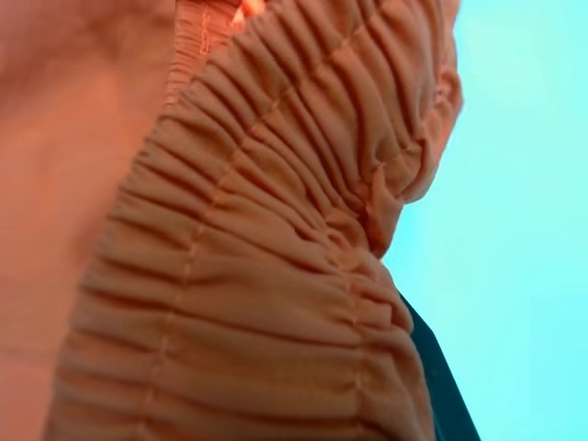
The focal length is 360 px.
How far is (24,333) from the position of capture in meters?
0.123

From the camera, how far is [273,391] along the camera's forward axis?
82 mm

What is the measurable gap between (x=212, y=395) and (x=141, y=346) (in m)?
0.020

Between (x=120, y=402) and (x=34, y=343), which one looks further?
(x=34, y=343)

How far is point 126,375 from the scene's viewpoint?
0.083 metres

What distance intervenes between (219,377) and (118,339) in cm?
2.6

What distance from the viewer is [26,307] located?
12.5cm

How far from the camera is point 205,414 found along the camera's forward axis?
80mm

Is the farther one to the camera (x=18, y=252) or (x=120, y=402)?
(x=18, y=252)

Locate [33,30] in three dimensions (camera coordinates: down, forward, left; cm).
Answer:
(-7.1, 13.3, 9.5)

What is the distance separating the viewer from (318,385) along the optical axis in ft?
0.273

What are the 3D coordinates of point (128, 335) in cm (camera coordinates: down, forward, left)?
(2.8, 8.6, 3.8)

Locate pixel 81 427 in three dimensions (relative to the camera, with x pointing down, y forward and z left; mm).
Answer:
(45, 78, 45)

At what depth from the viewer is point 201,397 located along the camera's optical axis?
82 millimetres

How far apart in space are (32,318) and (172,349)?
72mm

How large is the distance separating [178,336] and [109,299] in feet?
0.065

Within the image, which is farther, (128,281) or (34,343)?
(34,343)

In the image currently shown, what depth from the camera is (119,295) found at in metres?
0.088

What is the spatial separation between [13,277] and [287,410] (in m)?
0.111

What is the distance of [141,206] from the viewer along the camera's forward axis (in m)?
0.090

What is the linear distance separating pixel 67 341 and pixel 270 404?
50 millimetres
